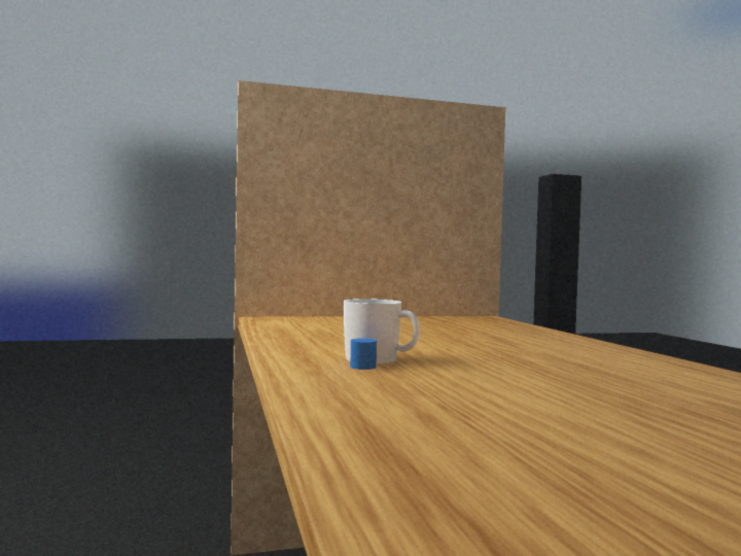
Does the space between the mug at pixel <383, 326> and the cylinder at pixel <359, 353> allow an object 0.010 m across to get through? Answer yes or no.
No
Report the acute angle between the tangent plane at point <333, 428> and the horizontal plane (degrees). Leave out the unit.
0
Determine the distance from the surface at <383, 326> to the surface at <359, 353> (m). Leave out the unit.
0.066
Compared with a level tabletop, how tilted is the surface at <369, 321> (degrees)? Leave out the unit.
88
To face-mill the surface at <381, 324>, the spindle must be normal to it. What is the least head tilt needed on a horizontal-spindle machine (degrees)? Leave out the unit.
3
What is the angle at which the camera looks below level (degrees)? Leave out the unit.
2
